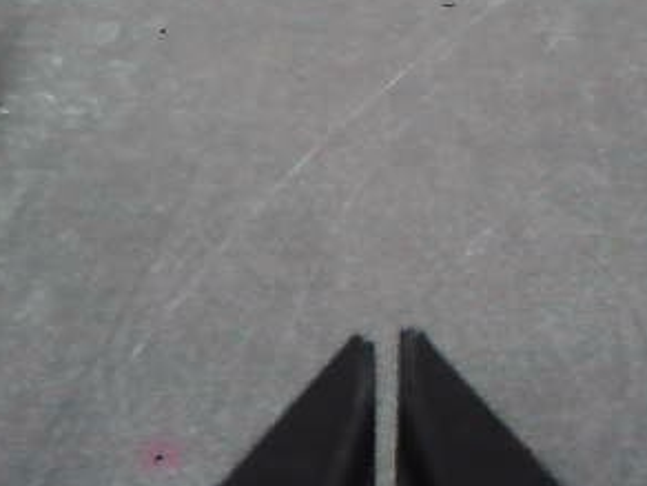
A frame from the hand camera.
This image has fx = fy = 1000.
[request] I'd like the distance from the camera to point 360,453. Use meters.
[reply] It's roughly 0.101 m from the lens.
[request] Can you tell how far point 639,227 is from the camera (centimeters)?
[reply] It's 32.3 cm away.
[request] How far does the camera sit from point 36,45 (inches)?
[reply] Point 36,45 sits about 16.1 in away.
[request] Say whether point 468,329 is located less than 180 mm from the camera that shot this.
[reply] nope
